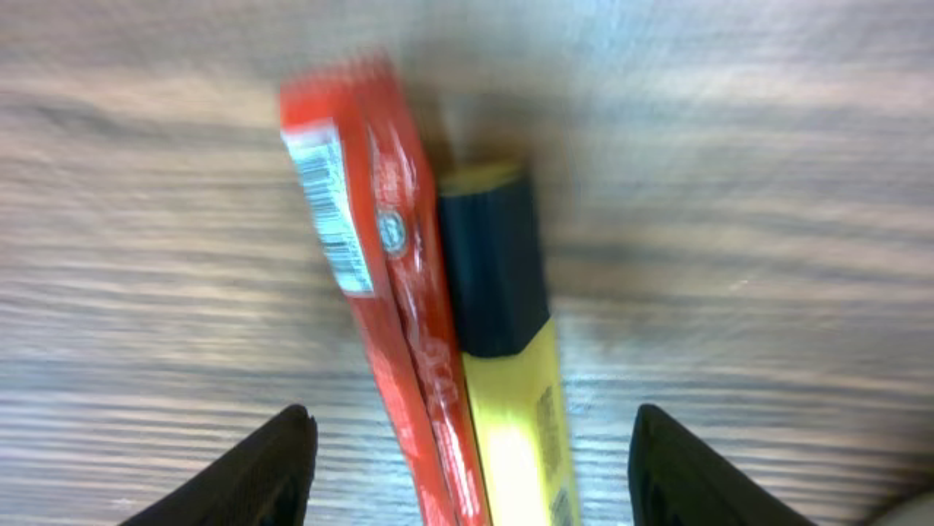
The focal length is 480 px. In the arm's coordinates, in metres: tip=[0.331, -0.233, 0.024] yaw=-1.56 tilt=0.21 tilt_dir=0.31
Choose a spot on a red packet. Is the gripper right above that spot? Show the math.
Red packet: pixel (348, 129)
Spot straight below the gripper: (464, 432)
Error right in the picture ~ -0.018 m
Error up in the picture ~ 0.059 m
Picture right, in the arm's axes = (cos(yaw), sin(yaw)) = (cos(-1.56), sin(-1.56)) = (0.011, -1.000)
Picture up, in the arm's axes = (-sin(yaw), cos(yaw)) = (1.000, 0.011)
Move = error right * picture right + error up * picture up = -0.018 * (0.011, -1.000) + 0.059 * (1.000, 0.011) = (0.059, 0.019) m
Goal = tip + move = (0.331, -0.233) + (0.059, 0.019) = (0.390, -0.214) m
Distance to move = sqrt(0.059**2 + 0.019**2) = 0.062 m
Lined up (within 0.02 m)? 0.062 >= 0.02, so no
